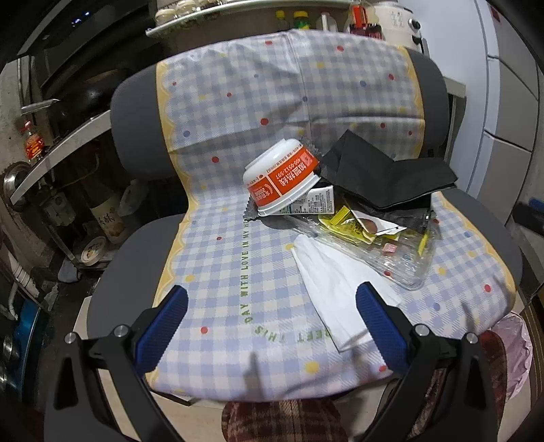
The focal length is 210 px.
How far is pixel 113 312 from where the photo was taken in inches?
9.47

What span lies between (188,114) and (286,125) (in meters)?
0.20

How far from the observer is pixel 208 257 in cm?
31.9

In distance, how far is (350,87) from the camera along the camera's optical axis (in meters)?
0.32

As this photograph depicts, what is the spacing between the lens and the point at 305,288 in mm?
244

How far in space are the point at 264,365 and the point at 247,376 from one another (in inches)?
0.89

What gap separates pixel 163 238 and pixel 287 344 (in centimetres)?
30.7

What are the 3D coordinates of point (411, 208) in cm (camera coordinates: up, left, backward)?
(3.0, -20.1, -25.2)

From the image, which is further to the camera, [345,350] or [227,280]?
[227,280]

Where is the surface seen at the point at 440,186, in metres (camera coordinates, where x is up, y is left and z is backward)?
(0.059, -0.229, -0.211)

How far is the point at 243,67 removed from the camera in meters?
0.32

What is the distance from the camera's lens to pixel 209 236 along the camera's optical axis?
1.183 ft

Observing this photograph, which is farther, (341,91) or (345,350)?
(341,91)

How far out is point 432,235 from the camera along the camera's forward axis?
0.924ft

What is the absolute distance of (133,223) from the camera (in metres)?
0.78

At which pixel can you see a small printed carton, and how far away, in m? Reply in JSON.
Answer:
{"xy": [314, 201], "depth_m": 0.296}

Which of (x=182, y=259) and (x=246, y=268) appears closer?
(x=246, y=268)

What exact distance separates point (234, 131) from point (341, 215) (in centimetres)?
25.7

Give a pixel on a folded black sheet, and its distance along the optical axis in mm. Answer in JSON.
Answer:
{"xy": [384, 171], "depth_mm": 326}

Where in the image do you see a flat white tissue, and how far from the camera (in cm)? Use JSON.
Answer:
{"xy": [335, 282], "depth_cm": 23.6}
